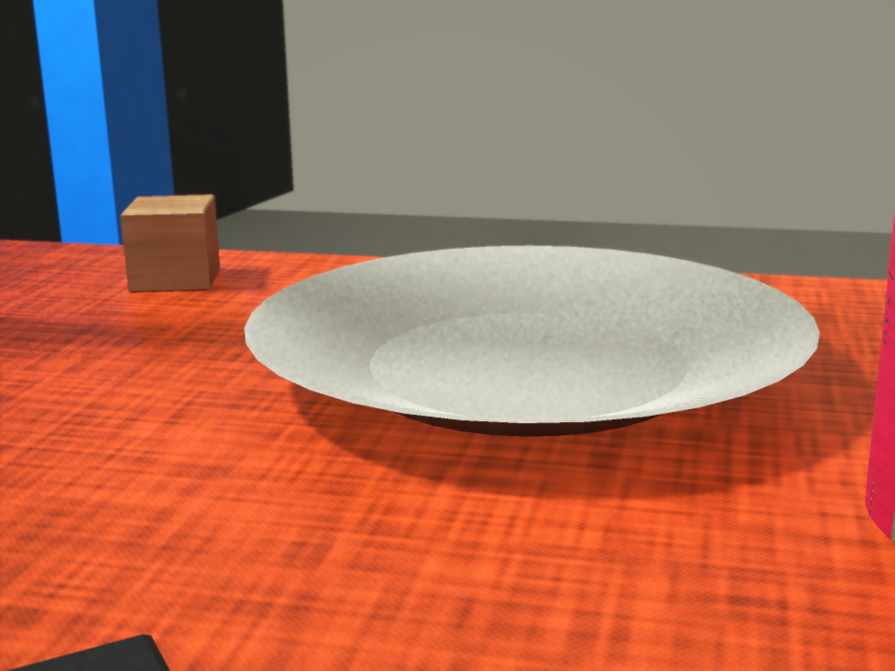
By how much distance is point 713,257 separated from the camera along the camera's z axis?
4.149 metres

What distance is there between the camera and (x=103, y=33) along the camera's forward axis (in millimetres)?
1295

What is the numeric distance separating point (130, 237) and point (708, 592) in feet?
1.046

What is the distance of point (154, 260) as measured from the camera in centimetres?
51.6

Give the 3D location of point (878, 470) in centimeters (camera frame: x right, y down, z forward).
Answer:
(10.4, 3.3, 29.5)

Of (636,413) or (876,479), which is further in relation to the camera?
(636,413)

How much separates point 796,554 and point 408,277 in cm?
22.4

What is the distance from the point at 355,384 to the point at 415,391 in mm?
20

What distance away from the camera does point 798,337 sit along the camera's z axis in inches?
15.44

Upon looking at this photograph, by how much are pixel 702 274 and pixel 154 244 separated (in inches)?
8.94

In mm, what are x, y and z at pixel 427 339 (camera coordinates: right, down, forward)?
(-7, 2, 443)

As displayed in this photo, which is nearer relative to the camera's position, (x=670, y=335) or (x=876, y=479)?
(x=876, y=479)

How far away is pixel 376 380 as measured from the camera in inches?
15.87

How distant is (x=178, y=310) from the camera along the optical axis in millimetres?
495

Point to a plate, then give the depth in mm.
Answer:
(531,336), 444 mm

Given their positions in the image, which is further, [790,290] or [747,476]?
[790,290]

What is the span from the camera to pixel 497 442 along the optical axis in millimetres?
364

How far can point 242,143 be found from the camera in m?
4.922
